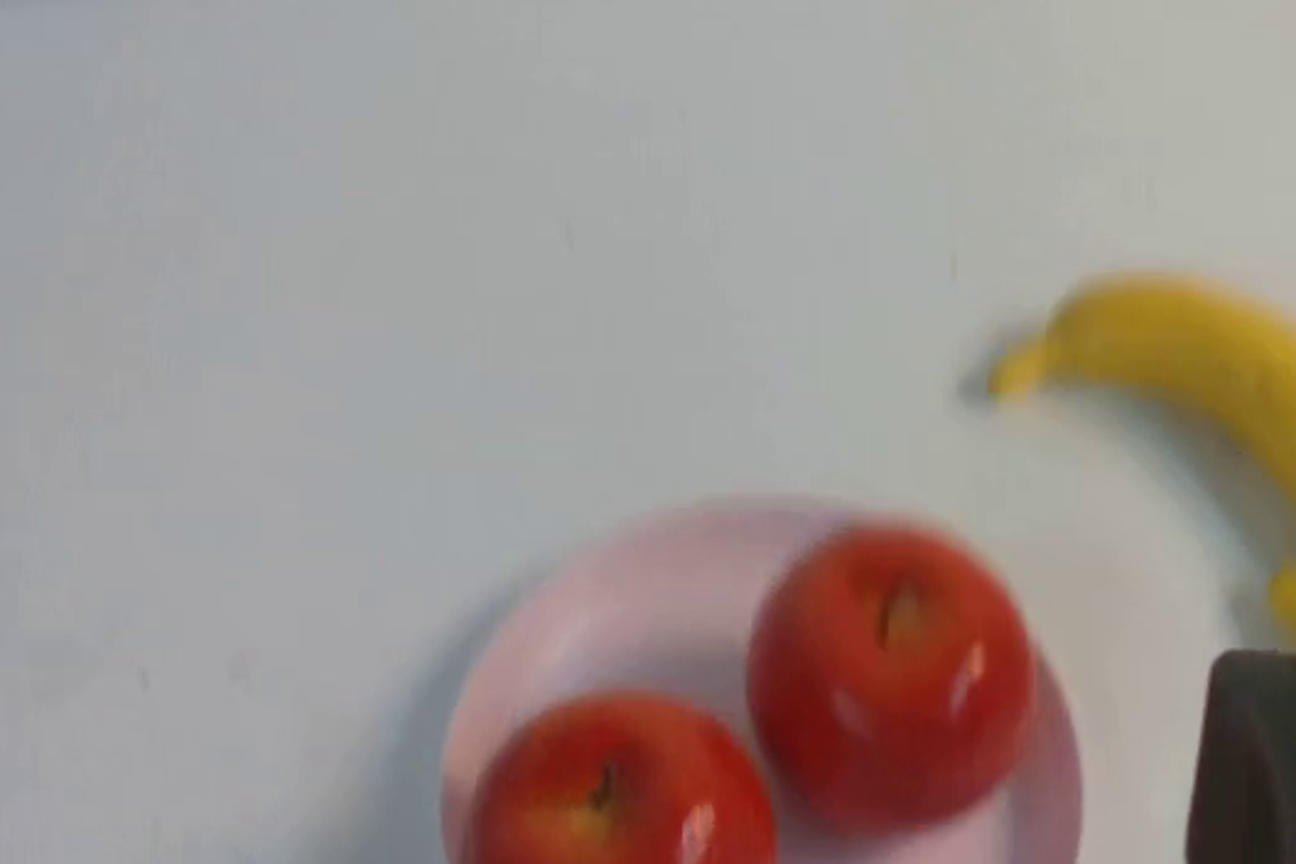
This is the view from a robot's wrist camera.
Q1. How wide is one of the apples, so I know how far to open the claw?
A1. 7.7 cm.

